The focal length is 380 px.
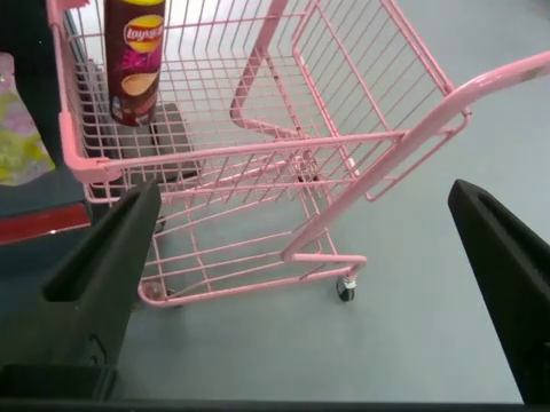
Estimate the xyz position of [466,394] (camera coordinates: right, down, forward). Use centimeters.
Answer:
(54.3, 53.5, 106.9)

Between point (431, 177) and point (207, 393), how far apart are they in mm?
1029

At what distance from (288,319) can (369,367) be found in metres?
0.260

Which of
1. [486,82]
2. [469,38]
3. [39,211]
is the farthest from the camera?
[469,38]

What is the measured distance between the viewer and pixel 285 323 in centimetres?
106.3

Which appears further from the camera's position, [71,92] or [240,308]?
[240,308]

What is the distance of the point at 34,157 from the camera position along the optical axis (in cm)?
56.6

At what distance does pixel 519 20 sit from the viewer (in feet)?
6.849

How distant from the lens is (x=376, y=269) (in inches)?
46.51

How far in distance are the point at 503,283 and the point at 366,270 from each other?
112.0 centimetres

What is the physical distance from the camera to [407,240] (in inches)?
49.06

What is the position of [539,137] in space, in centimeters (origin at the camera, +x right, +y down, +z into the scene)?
(110.6, -28.6, 158.7)

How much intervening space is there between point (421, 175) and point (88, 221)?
44.54 inches

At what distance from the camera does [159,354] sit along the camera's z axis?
3.196 ft

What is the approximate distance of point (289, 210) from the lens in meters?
1.173

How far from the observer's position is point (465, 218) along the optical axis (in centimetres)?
10.8

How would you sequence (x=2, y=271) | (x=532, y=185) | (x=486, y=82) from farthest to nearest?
(x=532, y=185) → (x=2, y=271) → (x=486, y=82)

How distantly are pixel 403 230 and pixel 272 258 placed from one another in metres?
0.466

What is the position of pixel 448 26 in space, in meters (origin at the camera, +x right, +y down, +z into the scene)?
(0.890, -0.920, 1.942)

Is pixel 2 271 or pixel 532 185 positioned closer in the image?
pixel 2 271

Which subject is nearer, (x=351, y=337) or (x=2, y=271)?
(x=2, y=271)

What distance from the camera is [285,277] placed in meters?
1.097

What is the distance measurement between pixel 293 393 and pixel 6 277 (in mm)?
766
